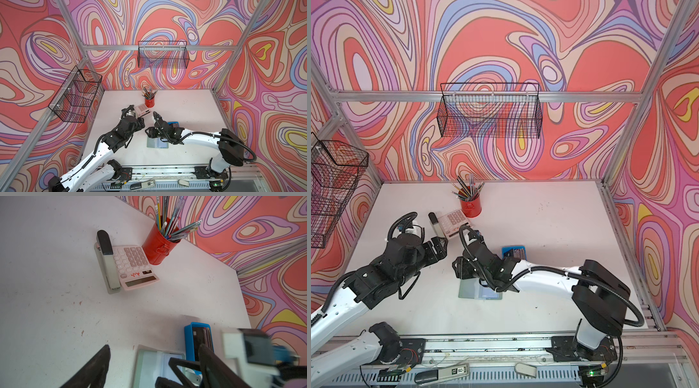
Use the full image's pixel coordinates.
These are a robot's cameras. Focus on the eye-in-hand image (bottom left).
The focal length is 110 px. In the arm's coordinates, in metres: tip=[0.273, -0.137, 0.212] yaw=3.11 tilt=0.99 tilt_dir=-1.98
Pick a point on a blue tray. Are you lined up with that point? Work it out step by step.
Blue tray: pixel (187, 338)
Where the gripper would land, going straight down: (111, 346)
Gap right in the picture: about 0.225 m
Gap up in the picture: about 0.017 m
Picture right, in the arm's axes = (cos(yaw), sin(yaw)) = (cos(3.11), sin(3.11)) = (-1.000, 0.032)
Picture up, in the arm's axes = (-sin(yaw), cos(yaw)) = (-0.032, -1.000)
Move = gap right * picture right + gap up * picture up = 0.225 * (-1.000, 0.032) + 0.017 * (-0.032, -1.000) = (-0.226, -0.010) m
New position = tip + move = (0.273, -0.137) + (-0.226, -0.010) = (0.047, -0.147) m
Distance to move = sqrt((-0.226)^2 + (-0.010)^2) = 0.226 m
Lined up (within 0.02 m)? 0.226 >= 0.02, so no
